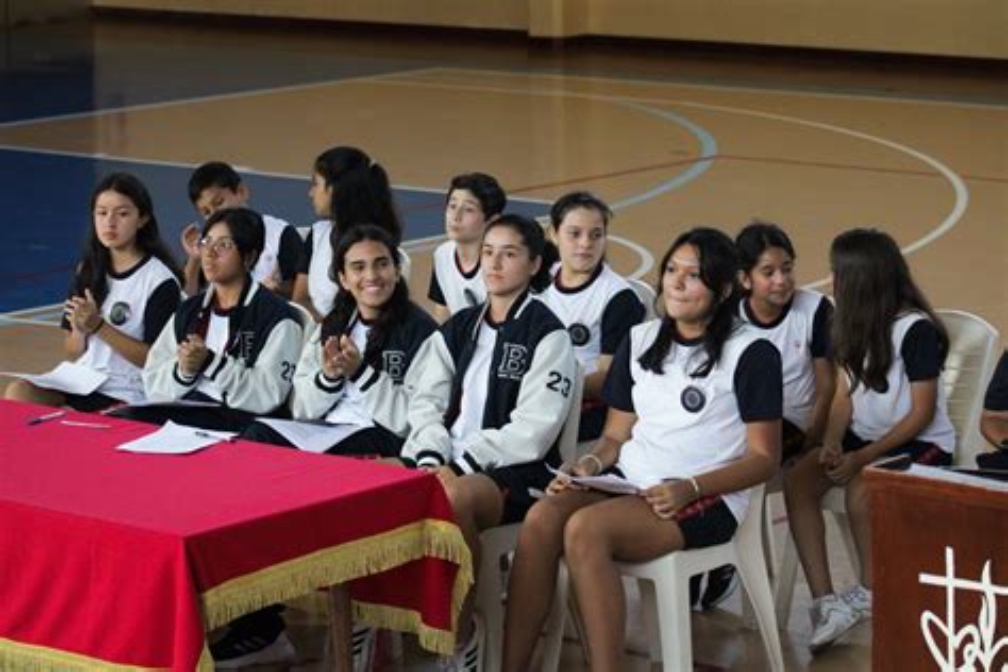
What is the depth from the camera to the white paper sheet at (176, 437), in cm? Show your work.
Opposite edges: (117, 449), (236, 434)
Actual span across the line of sight ≈ 32.1 cm
Span in the image = √((236 - 117)² + (449 - 434)²) = 120 px
Focal length ≈ 2670 px
Distance = focal length × actual span / span in the image = 2670 × 32.1 / 120 = 714.2 cm
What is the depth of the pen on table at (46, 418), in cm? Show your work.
Opposite edges: (28, 423), (65, 412)
Actual span across the line of sight ≈ 11.1 cm
Span in the image = √((65 - 28)² + (423 - 412)²) = 39 px
Distance = focal length × actual span / span in the image = 2670 × 11.1 / 39 = 759.9 cm
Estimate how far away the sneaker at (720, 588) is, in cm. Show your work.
Opposite edges: (734, 567), (699, 610)
Actual span across the line of sight ≈ 17.3 cm
Span in the image = √((734 - 699)² + (610 - 567)²) = 55 px
Distance = focal length × actual span / span in the image = 2670 × 17.3 / 55 = 839.8 cm
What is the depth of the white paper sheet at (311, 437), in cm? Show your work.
Opposite edges: (256, 419), (366, 426)
Actual span across the line of sight ≈ 32.5 cm
Span in the image = √((366 - 256)² + (426 - 419)²) = 110 px
Distance = focal length × actual span / span in the image = 2670 × 32.5 / 110 = 788.9 cm
